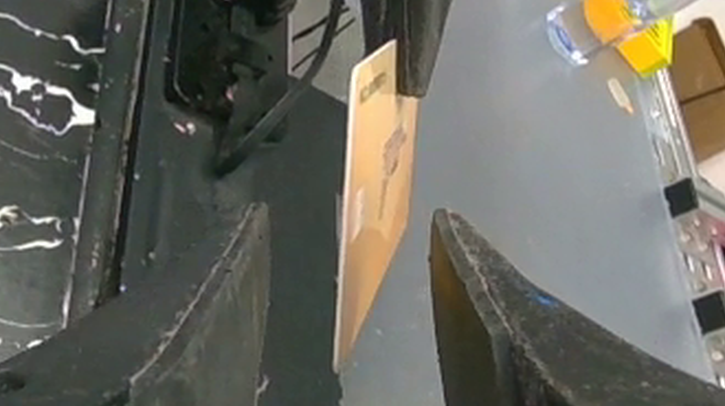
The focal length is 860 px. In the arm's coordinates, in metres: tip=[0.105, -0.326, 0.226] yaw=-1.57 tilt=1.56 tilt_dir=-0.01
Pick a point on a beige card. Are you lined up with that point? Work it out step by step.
Beige card: at (365, 205)
Where the gripper would land if lowered vertically: (346, 228)
Offset right in the picture ≈ 0.003 m
Offset up in the picture ≈ 0.006 m
Picture right, in the arm's axes = (cos(yaw), sin(yaw)) = (cos(-1.57), sin(-1.57)) = (0.001, -1.000)
Picture up, in the arm's axes = (-sin(yaw), cos(yaw)) = (1.000, 0.001)
Move = offset right * picture right + offset up * picture up = 0.003 * (0.001, -1.000) + 0.006 * (1.000, 0.001) = (0.006, -0.003) m
Target = tip + move = (0.105, -0.326) + (0.006, -0.003) = (0.111, -0.329) m
Length of the move = sqrt(0.006^2 + (-0.003)^2) = 0.007 m
Lined up (within 0.02 m)? 0.007 < 0.02, so yes
